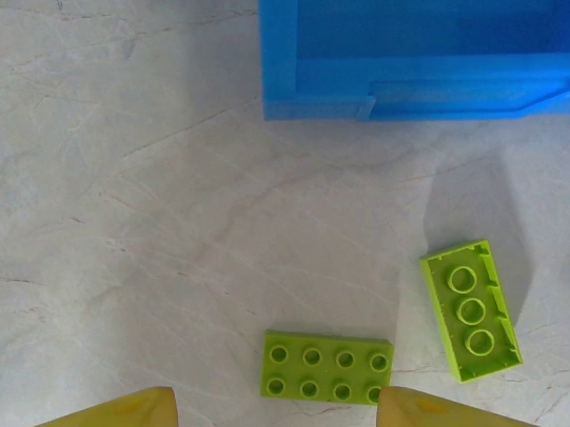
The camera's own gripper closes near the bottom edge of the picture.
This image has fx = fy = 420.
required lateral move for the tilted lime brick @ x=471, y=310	right
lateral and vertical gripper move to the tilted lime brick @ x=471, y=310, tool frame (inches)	right by 3.8, down by 1.6
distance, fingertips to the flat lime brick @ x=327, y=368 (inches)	4.4
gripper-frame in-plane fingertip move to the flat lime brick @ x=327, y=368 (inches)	right by 1.0, down by 2.6
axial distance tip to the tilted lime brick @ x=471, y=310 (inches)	3.9
